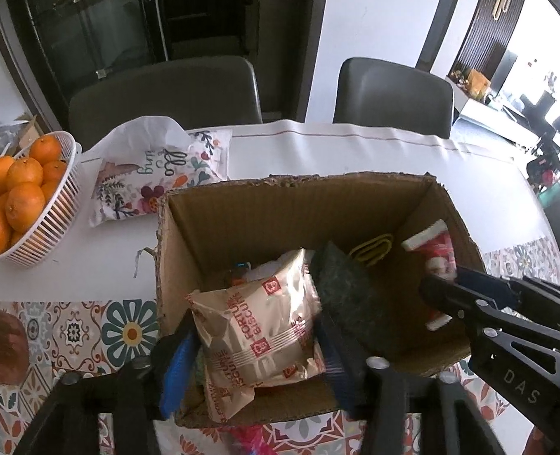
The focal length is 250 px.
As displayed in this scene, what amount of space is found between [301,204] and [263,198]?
0.107ft

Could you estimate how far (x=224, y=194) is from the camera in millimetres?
173

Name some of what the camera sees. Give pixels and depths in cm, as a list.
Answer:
- open cardboard box (444, 213): 19.8 cm

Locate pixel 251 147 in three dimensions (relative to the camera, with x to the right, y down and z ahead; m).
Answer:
(-0.046, -0.133, 0.402)

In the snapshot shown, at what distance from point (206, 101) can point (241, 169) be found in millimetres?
153

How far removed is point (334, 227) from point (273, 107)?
155.9cm

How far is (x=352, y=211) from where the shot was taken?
0.729ft

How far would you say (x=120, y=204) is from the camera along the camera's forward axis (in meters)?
0.282

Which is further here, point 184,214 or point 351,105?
point 351,105

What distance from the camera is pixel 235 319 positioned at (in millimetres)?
89

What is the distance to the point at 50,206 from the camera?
234 millimetres

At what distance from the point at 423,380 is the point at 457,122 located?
114.38 inches

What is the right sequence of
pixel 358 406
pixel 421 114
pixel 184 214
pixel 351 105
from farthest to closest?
pixel 421 114
pixel 351 105
pixel 184 214
pixel 358 406

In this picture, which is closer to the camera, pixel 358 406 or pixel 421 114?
pixel 358 406

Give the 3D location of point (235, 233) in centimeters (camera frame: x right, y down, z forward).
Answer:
(-3.8, 0.5, 21.8)

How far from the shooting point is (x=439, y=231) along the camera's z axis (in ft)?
0.486

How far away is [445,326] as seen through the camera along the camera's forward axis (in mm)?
188

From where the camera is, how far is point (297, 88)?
127.1 cm
